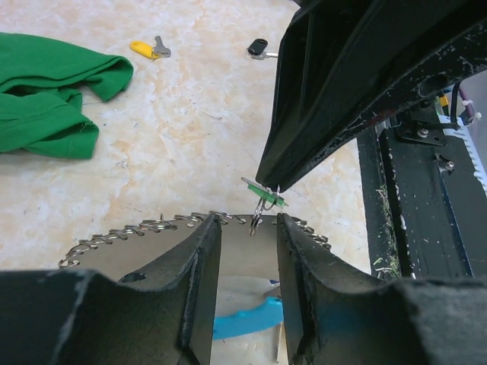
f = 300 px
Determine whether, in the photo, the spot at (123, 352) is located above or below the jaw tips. below
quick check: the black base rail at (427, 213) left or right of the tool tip right
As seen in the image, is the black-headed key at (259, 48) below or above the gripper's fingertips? above
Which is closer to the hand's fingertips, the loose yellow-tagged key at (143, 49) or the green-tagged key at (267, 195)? the green-tagged key
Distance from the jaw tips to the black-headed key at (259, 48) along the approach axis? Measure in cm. ~38 centimetres
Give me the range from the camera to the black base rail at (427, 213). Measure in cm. ~33 centimetres
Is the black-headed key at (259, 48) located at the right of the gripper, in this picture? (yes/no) yes
